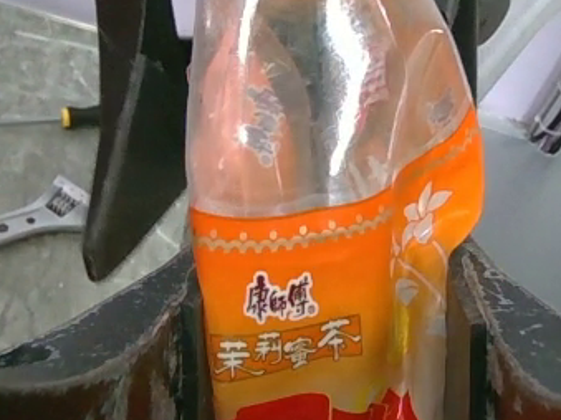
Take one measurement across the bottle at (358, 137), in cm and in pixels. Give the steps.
Real size: about 4.8 cm
Edge pixels: (187, 137), (479, 137)
Apparent size = 479 - 187 = 292 px
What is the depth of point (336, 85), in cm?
10.5
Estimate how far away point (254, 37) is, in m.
0.10
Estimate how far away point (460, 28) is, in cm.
22.6
